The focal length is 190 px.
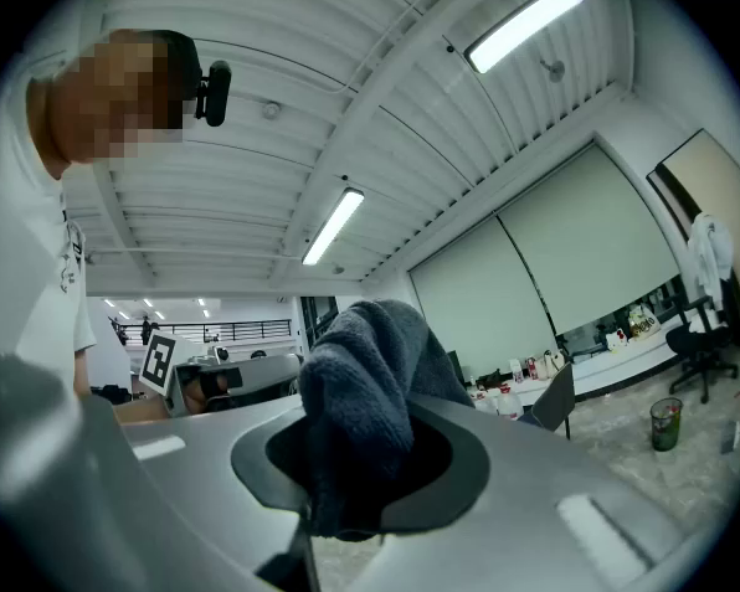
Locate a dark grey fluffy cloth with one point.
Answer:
(364, 369)

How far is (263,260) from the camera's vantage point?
2554 millimetres

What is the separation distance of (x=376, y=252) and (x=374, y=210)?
1.055 metres

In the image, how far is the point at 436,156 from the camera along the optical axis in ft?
5.550

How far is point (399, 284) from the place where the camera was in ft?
11.530

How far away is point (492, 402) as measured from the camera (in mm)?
1764

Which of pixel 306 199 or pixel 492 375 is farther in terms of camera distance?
pixel 492 375

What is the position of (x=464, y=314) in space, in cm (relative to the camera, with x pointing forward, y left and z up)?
(271.8, -147.2, -28.7)

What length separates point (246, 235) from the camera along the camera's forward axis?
2010 millimetres

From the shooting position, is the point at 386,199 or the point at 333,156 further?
the point at 386,199

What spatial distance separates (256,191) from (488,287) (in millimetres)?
3096

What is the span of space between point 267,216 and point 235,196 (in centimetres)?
42.8

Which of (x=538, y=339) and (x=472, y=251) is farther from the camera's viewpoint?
(x=472, y=251)

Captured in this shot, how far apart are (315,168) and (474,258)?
2.421 meters

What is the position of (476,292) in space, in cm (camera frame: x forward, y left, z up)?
(258.2, -158.3, 5.8)

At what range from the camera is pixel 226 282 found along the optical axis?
2562 mm

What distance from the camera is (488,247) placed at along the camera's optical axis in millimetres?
2415

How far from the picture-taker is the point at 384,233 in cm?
284.2
